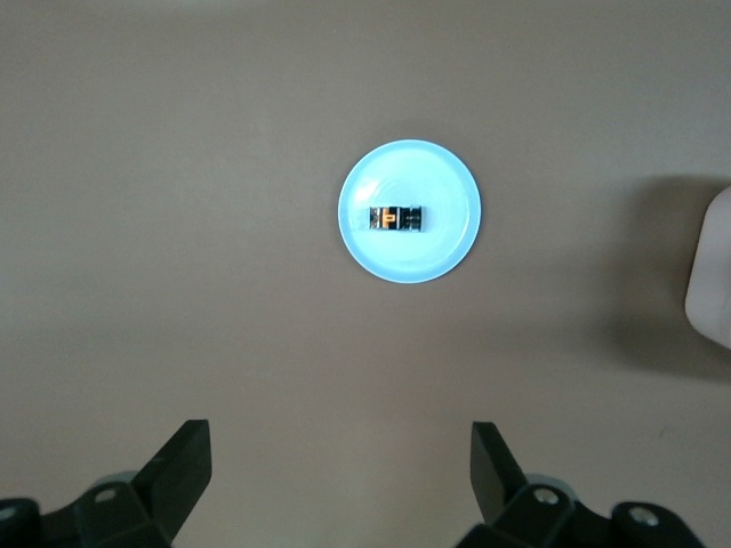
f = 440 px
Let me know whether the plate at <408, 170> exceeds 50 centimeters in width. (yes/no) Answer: no
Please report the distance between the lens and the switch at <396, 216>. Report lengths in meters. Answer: 0.562 meters
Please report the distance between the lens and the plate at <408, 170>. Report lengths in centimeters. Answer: 58.3 centimeters
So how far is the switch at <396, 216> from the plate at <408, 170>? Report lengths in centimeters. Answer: 6.8 centimeters
